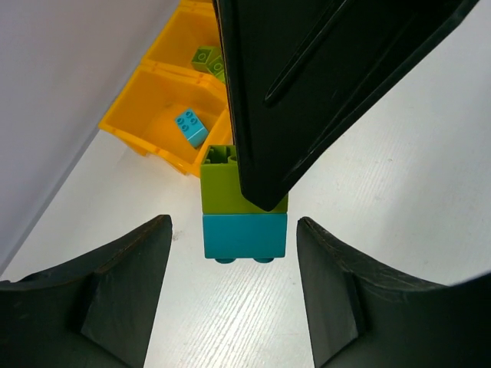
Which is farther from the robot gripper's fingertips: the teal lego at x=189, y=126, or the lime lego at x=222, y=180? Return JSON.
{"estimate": "teal lego"}
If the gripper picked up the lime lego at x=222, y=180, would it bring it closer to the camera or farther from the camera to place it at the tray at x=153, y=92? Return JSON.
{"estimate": "farther"}
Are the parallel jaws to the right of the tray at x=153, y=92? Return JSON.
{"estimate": true}
